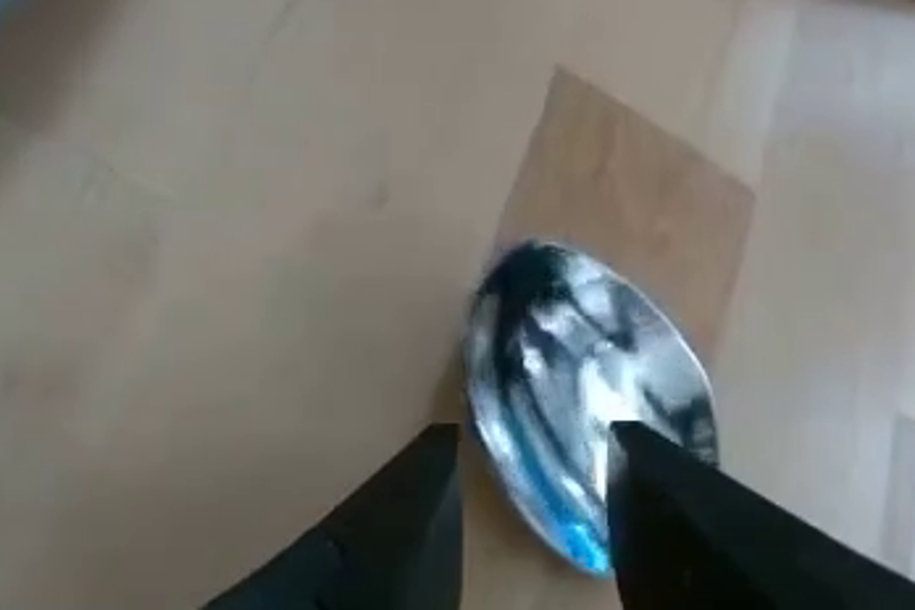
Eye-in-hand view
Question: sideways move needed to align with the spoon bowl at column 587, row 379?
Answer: Approximately 0.8 cm right.

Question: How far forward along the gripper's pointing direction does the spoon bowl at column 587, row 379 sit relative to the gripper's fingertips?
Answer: Still 1.9 cm.

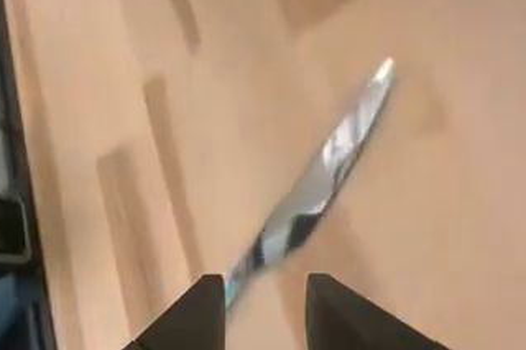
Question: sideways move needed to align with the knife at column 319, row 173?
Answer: Approximately 3.6 cm right.

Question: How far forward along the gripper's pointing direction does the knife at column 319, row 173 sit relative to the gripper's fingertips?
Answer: Still 12.8 cm.

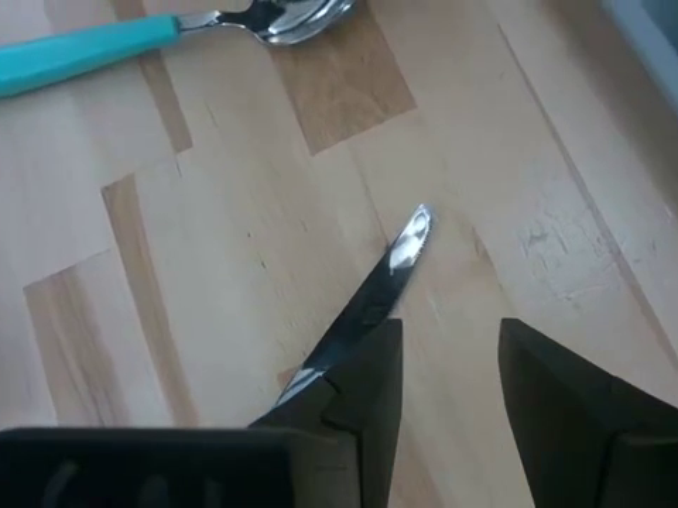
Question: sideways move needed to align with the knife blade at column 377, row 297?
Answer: Approximately 2.1 cm left.

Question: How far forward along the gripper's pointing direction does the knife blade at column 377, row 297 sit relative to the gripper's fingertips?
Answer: Still 5.8 cm.

